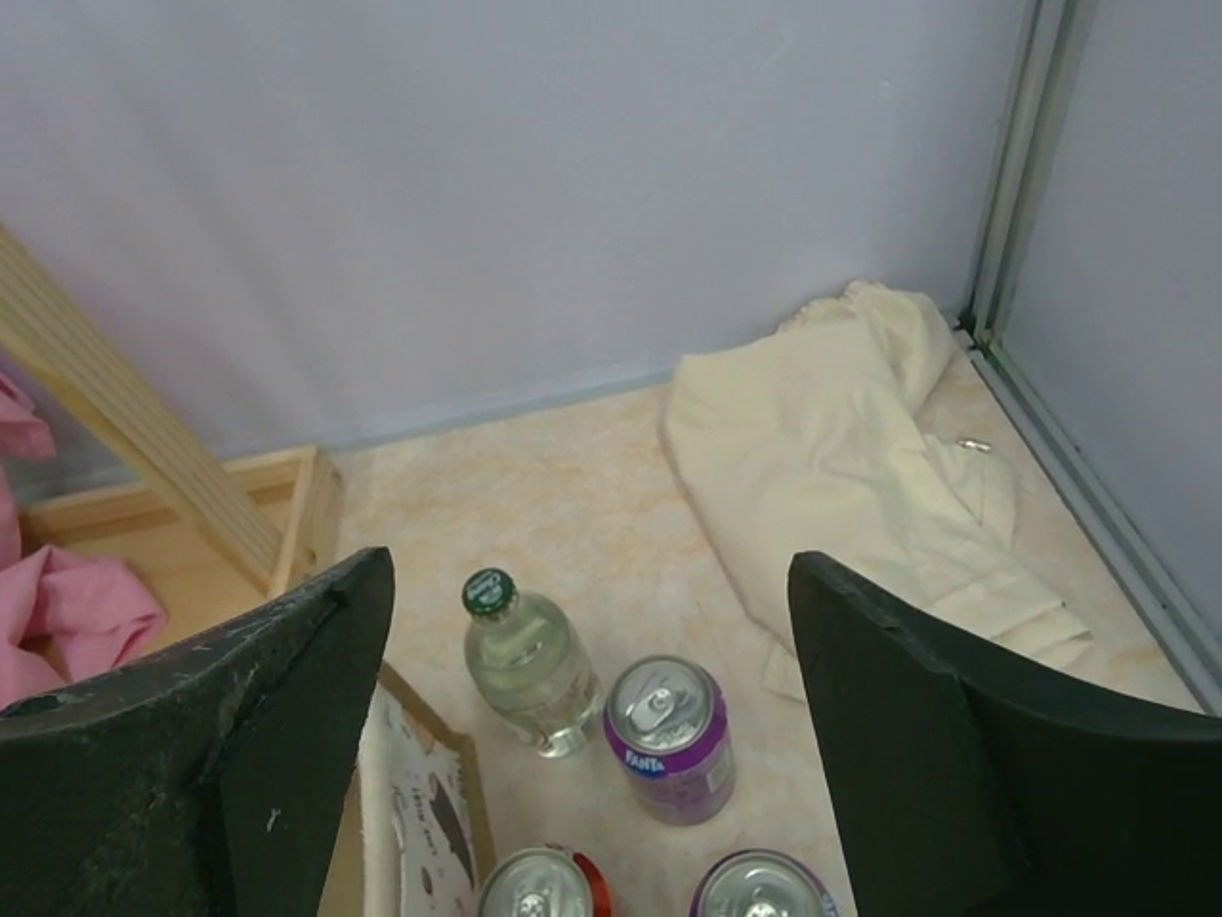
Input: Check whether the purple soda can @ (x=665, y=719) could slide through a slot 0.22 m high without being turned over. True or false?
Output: True
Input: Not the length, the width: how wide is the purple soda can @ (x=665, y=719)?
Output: Approximately 0.057 m
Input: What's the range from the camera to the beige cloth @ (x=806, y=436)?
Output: Approximately 0.554 m
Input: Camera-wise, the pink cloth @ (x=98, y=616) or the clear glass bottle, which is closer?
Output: The clear glass bottle
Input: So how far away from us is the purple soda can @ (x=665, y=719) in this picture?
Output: Approximately 0.376 m
